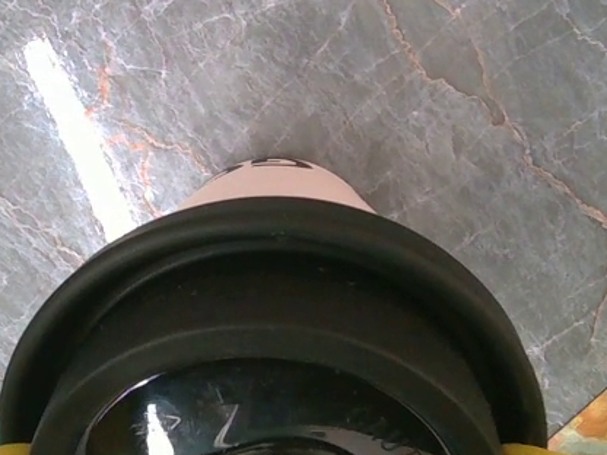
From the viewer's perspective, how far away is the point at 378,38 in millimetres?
178

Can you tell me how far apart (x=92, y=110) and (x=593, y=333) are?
0.190 meters

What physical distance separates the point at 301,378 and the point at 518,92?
143 millimetres

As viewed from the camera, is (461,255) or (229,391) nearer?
(229,391)

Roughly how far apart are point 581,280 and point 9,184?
0.201 metres

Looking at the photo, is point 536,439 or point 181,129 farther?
point 181,129

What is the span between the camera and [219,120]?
0.185 m

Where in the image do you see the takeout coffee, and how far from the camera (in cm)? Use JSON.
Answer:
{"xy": [264, 394], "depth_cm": 7.4}

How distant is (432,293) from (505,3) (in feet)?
0.413

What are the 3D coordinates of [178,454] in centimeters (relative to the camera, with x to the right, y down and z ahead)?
(-1.7, 3.2, 7.7)

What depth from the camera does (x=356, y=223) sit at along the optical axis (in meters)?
0.082

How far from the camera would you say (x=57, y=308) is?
81 mm

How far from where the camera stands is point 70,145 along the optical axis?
18.8 centimetres

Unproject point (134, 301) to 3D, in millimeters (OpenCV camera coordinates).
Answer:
(-24, 10, 79)

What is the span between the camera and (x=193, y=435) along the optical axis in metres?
0.076

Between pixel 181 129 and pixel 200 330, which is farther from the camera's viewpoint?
pixel 181 129

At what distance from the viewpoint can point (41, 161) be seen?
18.9 centimetres

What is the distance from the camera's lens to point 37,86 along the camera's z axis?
0.597 feet
